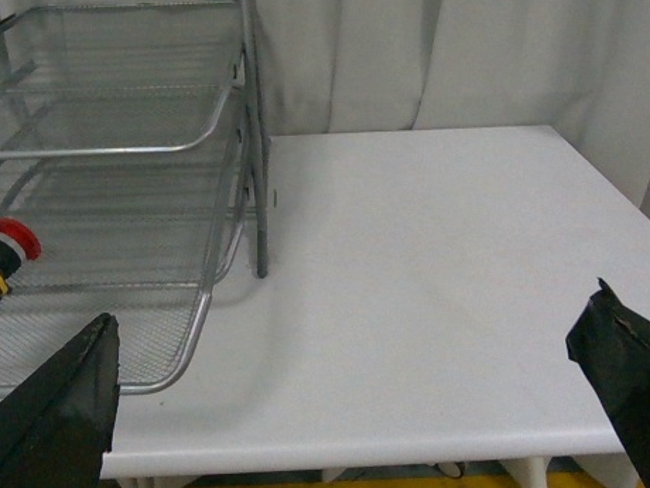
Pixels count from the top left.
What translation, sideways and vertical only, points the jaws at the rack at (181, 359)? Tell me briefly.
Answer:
6.0 cm to the left and 15.5 cm down.
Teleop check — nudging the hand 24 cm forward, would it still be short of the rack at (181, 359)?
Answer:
no
